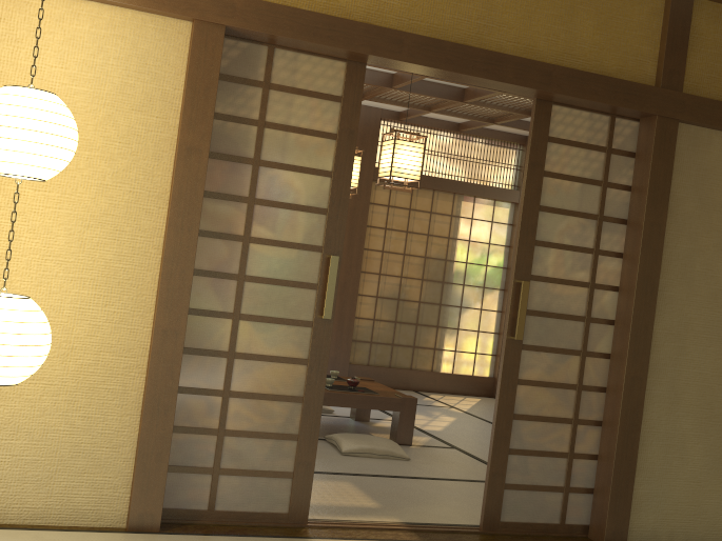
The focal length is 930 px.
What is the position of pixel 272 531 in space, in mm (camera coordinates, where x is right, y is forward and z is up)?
(-408, 4310, -1199)

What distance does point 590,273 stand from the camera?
4.97m

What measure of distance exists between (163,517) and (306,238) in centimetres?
143

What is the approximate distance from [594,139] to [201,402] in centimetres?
244

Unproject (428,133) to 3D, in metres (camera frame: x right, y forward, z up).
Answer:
(0.74, 10.31, 1.52)

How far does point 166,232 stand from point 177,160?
1.03 ft

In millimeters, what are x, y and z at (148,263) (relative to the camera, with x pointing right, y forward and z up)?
(-926, 4032, 30)

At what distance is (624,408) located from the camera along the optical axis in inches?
192

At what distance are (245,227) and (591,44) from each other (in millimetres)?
2007

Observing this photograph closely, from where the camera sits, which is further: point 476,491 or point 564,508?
point 476,491

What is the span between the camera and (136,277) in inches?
158

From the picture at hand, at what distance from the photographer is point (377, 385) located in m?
7.46

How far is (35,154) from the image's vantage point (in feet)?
10.1

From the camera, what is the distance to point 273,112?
4.33m

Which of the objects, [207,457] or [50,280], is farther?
[207,457]

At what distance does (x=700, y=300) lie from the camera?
5.07 meters

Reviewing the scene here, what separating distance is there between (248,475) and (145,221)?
1283mm

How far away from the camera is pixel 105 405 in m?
4.00

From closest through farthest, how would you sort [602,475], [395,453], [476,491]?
[602,475], [476,491], [395,453]

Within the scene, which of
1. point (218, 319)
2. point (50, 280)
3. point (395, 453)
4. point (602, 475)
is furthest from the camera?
point (395, 453)

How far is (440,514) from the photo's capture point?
501 cm

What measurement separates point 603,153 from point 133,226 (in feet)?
8.19

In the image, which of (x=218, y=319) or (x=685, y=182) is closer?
(x=218, y=319)
